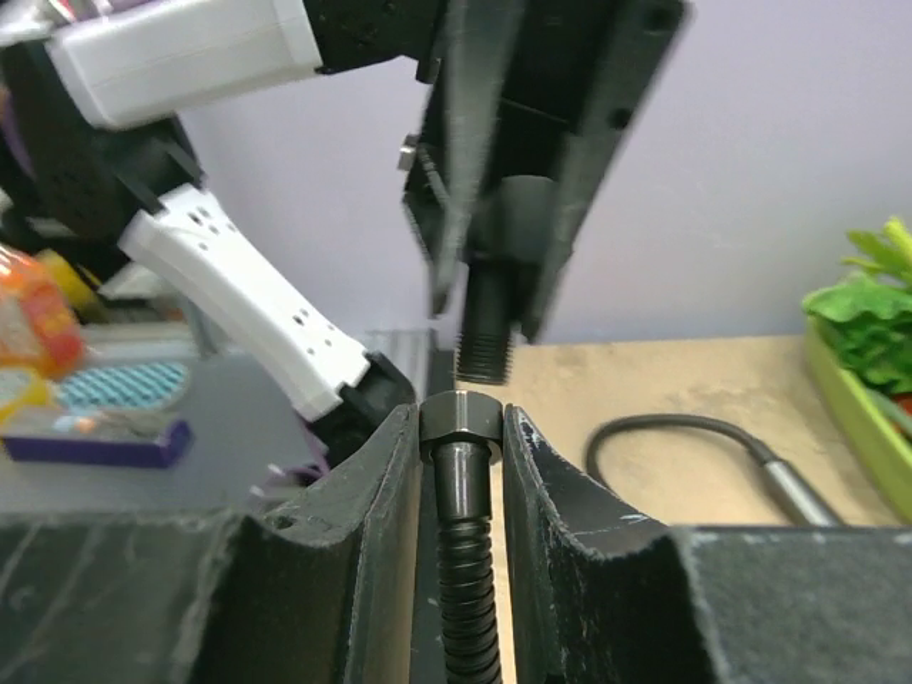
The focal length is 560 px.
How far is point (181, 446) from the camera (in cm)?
59.8
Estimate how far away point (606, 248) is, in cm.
72.4
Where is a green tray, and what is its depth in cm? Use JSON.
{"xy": [878, 445], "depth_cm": 51.0}
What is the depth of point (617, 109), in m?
0.187
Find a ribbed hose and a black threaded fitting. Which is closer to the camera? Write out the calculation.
Ribbed hose: pixel (463, 540), depth ≈ 13.0 cm
Black threaded fitting: pixel (486, 335), depth ≈ 18.4 cm
Depths: 13.0 < 18.4
Closer: ribbed hose
